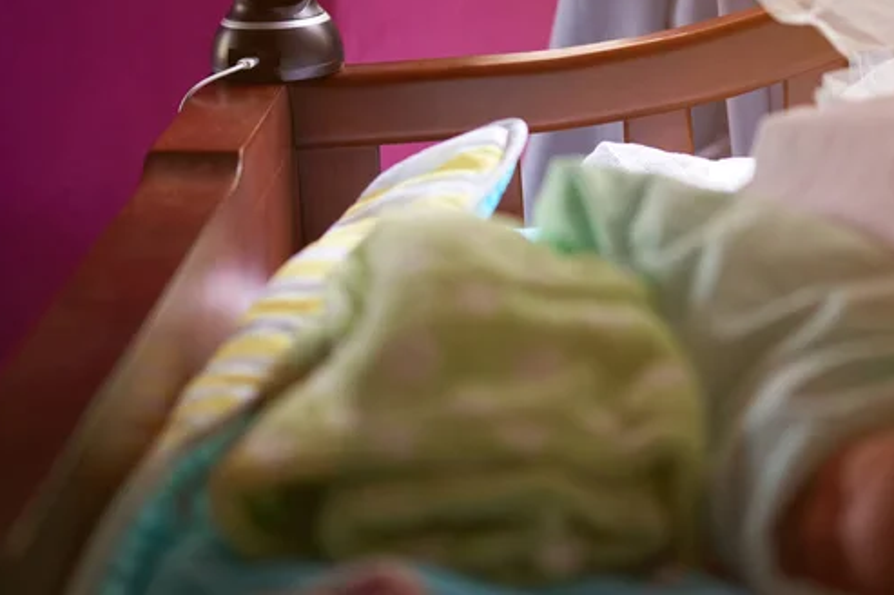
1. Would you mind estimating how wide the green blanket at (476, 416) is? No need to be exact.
208 mm
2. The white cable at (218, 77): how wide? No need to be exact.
4 mm
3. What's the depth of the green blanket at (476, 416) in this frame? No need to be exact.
783 mm
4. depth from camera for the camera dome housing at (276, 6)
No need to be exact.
1182 mm
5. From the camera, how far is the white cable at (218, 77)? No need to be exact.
1167 mm
